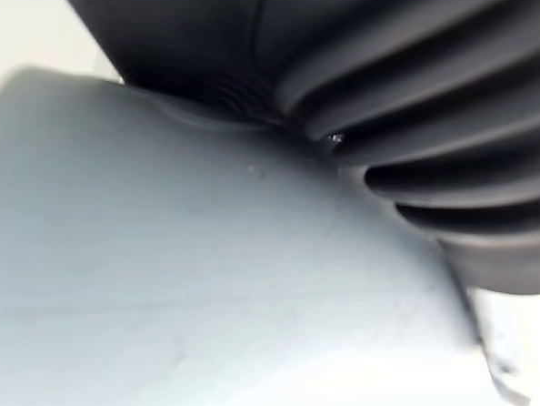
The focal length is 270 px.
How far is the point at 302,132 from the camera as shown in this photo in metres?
0.082

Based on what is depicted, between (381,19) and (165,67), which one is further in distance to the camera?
(165,67)

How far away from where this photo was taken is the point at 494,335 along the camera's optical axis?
10.1 cm

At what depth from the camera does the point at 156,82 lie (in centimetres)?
7.8

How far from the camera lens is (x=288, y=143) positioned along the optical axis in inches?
3.27

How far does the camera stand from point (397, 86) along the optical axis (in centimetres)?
5.0

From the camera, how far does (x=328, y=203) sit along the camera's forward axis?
0.081 meters

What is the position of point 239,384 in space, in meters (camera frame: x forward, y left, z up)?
(0.065, 0.007, -0.043)

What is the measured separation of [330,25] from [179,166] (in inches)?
1.70

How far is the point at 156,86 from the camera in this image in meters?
0.079

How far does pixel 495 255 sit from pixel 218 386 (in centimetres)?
8.1

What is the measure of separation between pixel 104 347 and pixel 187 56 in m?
0.065

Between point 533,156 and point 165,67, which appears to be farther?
point 165,67

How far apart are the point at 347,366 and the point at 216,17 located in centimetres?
8.8

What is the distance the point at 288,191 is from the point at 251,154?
0.014 m

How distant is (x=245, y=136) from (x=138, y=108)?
2.7cm

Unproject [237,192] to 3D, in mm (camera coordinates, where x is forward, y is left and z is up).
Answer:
(70, 8, 3)

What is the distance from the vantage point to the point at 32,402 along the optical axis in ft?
0.141

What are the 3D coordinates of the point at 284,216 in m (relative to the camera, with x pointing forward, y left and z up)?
(0.073, -0.004, -0.003)

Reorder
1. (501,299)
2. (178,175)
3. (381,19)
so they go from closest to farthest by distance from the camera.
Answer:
(381,19) < (178,175) < (501,299)

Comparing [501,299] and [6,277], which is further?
[501,299]

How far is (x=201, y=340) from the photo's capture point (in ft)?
0.207

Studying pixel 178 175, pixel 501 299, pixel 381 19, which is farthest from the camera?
pixel 501 299
